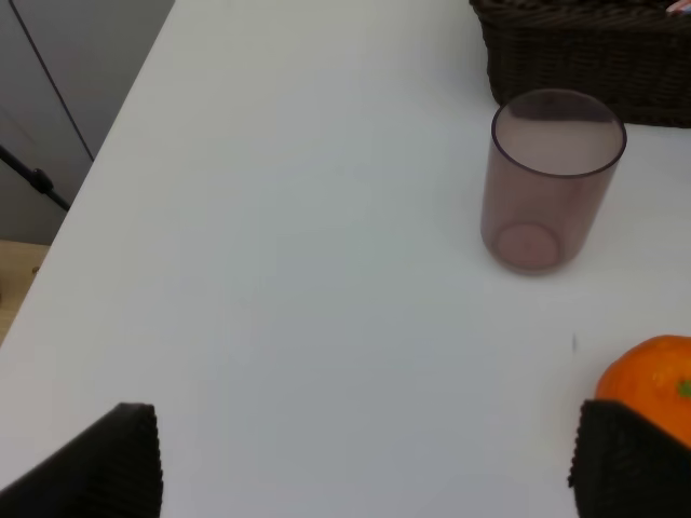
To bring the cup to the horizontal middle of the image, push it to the left.
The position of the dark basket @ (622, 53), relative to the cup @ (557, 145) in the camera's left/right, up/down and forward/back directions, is 44 mm to the right, 57 mm up and 20 mm forward.
